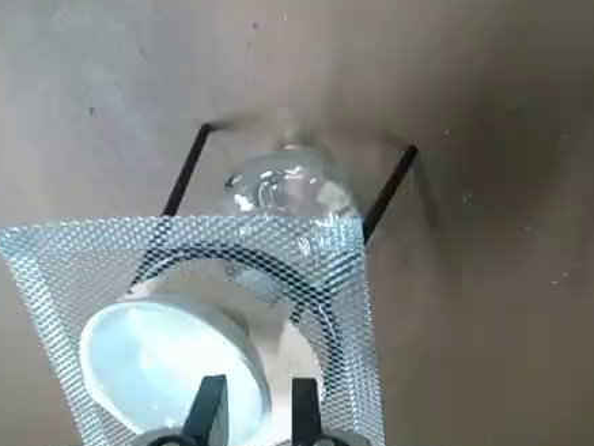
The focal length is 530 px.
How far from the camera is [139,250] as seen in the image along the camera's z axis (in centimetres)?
16.6

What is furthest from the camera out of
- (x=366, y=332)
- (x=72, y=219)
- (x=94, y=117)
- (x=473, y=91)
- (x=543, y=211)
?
(x=72, y=219)

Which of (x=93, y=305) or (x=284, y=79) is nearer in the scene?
(x=93, y=305)

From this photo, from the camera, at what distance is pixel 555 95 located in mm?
240

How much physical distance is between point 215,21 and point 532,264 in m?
0.207

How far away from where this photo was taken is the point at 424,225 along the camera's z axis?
0.937 ft

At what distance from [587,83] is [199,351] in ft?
0.668

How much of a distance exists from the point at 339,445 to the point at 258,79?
0.652 ft

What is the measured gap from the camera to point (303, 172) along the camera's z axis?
26.3 cm

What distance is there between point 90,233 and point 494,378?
0.865 feet

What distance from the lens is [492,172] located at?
263 millimetres

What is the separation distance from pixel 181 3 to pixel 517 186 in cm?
18.9

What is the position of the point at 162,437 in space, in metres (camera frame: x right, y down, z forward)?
(-0.029, 0.045, 0.111)

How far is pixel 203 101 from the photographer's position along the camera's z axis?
27.7 cm

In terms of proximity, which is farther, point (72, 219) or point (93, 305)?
point (72, 219)

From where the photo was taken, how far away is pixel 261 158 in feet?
0.909

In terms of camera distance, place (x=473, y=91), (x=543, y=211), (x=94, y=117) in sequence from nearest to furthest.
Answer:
(x=473, y=91)
(x=543, y=211)
(x=94, y=117)

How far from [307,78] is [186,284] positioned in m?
0.138

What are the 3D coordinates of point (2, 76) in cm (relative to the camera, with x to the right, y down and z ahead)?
(-16.8, -8.3, 29.5)

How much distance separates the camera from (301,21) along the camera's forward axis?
246mm

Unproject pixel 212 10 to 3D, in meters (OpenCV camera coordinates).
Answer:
(-0.041, -0.103, 0.252)

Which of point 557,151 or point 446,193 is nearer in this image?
point 557,151

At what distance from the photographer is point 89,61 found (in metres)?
0.279
